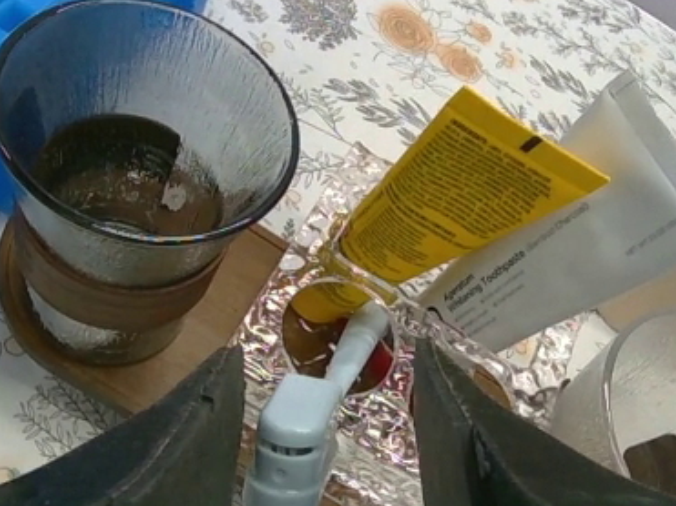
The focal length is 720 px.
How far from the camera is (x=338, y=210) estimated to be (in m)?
0.232

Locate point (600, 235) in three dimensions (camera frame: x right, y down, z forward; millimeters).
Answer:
(70, -5, 192)

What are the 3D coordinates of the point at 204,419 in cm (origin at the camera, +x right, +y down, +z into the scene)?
(-2.0, 2.4, 10.4)

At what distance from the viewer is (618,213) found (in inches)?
7.34

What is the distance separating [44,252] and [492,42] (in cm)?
36.6

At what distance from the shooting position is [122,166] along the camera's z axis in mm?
244

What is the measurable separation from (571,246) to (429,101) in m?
0.254

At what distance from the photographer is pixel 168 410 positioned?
0.347 feet

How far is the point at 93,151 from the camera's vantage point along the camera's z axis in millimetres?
236

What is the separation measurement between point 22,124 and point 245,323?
0.273 feet

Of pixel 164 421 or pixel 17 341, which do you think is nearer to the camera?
pixel 164 421

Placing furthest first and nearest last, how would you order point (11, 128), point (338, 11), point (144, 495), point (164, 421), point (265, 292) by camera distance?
point (338, 11), point (265, 292), point (11, 128), point (164, 421), point (144, 495)

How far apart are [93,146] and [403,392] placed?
0.128m

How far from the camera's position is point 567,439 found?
0.215 meters

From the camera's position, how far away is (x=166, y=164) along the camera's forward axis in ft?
0.808

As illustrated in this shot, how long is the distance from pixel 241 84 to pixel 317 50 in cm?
21.2

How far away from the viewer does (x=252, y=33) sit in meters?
0.409

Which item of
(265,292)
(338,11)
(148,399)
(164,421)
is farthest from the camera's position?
(338,11)

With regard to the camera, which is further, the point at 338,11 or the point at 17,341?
the point at 338,11

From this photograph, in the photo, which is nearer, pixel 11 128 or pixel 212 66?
pixel 11 128

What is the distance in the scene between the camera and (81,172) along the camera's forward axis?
0.773 ft

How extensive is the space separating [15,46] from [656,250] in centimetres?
17.3

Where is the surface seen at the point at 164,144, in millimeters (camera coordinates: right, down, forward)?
(-59, -37, 243)
